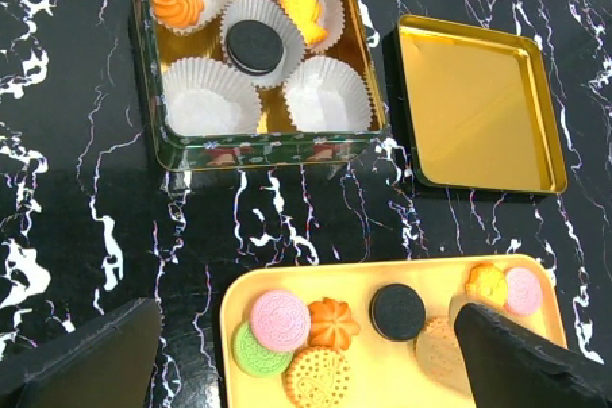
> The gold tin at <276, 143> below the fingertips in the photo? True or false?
false
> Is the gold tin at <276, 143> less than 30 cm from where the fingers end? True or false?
true
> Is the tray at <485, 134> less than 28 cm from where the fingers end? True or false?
false
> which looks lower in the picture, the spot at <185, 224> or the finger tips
the finger tips
